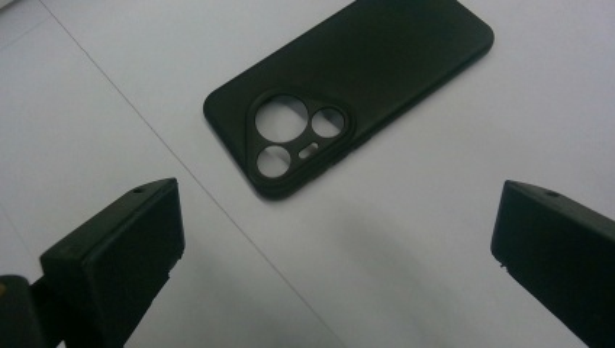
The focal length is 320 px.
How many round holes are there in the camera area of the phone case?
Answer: Three round holes
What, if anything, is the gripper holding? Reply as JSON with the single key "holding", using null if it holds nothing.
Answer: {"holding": null}
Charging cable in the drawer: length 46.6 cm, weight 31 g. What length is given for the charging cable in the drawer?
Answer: 46.6 cm
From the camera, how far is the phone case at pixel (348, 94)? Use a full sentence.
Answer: Relative to the camera, the phone case at pixel (348, 94) sits at a depth of 177 millimetres.
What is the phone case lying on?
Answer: The phone case is lying on a flat white surface.
